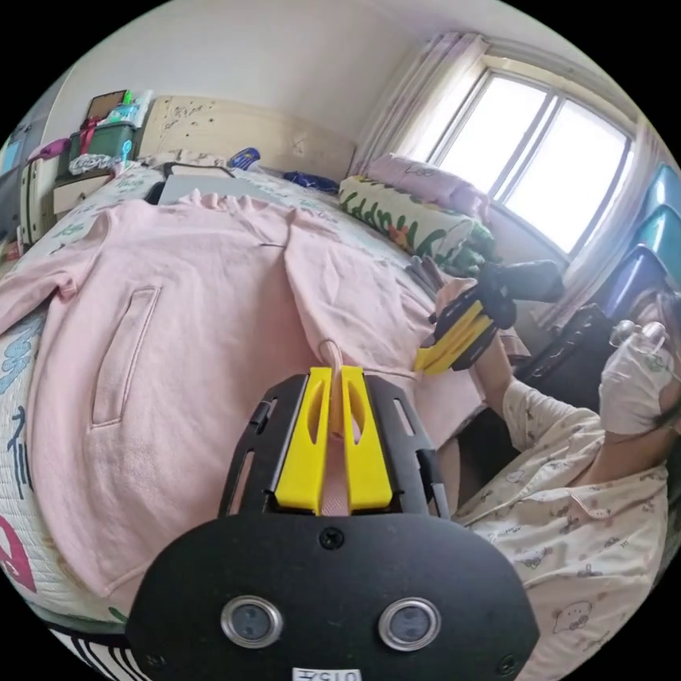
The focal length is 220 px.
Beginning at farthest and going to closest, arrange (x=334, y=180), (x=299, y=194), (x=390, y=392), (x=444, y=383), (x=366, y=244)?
(x=334, y=180)
(x=299, y=194)
(x=366, y=244)
(x=444, y=383)
(x=390, y=392)

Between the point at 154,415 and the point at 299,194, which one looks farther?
the point at 299,194

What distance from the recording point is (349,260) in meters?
0.463

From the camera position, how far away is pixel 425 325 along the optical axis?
1.323 ft

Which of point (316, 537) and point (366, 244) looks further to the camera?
point (366, 244)

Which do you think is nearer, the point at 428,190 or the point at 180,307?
the point at 180,307

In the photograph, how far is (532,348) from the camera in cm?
102.0

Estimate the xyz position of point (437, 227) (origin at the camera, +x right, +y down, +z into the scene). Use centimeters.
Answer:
(45.4, -54.2, 93.1)

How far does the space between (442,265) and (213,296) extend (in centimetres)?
99.9

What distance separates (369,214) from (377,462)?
4.604ft

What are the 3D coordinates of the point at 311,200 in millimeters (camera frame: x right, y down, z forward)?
(-167, -836, 1187)

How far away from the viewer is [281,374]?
21.2cm

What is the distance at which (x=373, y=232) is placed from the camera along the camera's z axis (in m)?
1.131

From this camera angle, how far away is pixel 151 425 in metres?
0.116

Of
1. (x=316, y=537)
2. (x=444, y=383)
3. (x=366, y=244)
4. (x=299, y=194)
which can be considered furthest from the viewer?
(x=299, y=194)

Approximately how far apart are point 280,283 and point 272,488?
28.8 cm

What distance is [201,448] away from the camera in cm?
12.9

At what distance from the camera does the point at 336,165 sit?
2.034m

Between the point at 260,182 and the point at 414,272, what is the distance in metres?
1.203

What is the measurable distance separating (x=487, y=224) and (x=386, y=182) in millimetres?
708

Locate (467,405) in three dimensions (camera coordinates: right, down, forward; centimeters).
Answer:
(20.2, 9.9, 30.7)

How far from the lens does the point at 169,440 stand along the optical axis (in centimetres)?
11.9

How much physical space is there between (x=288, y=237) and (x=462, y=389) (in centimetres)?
44.2
